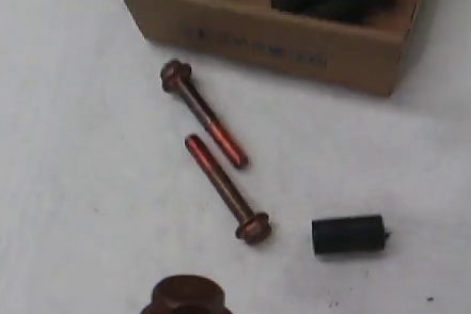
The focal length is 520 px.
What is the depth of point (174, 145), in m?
0.31
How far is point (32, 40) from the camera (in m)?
0.35
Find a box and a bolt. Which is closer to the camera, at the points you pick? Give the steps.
Box: at (237, 27), depth ≈ 26.9 cm
Bolt: at (175, 74), depth ≈ 30.7 cm
Comparison: 26.9 < 30.7
Closer: box
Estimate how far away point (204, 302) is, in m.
0.10
